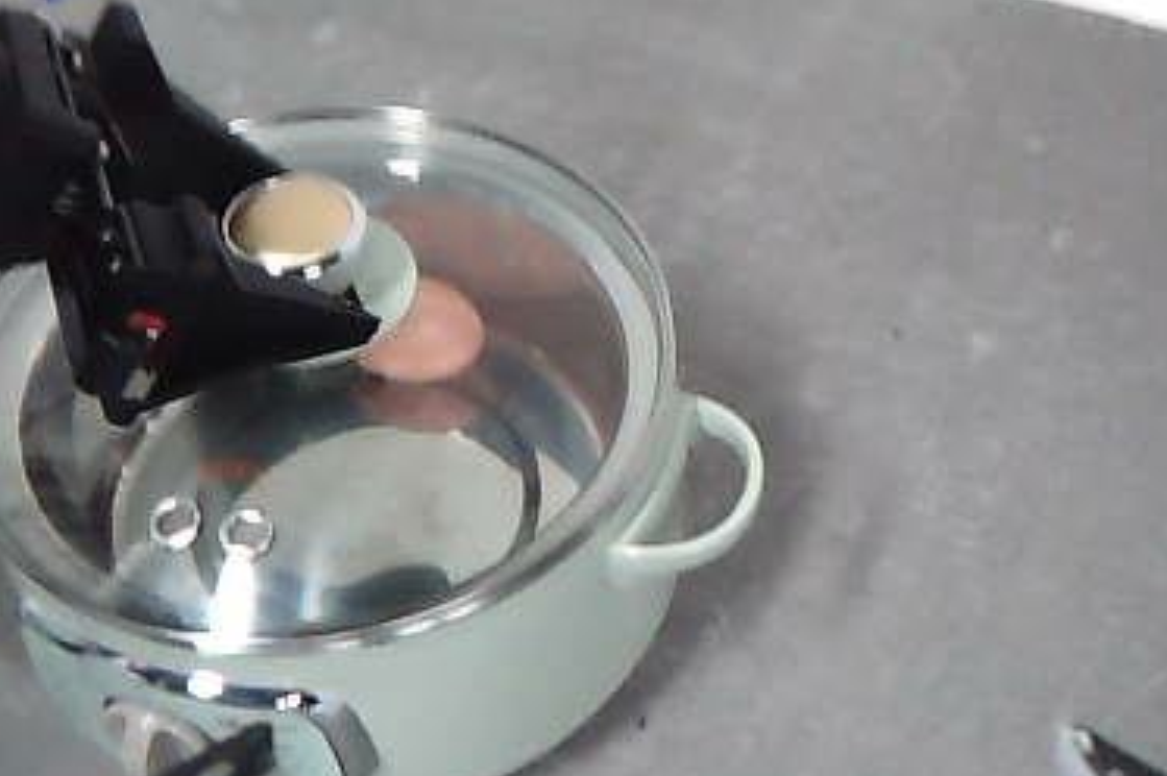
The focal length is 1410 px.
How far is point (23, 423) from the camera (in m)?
0.475
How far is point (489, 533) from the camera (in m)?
0.545
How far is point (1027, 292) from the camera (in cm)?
68.5
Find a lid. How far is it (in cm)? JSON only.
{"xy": [330, 505], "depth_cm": 56.1}
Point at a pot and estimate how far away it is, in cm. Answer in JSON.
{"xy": [455, 649], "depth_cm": 42.6}
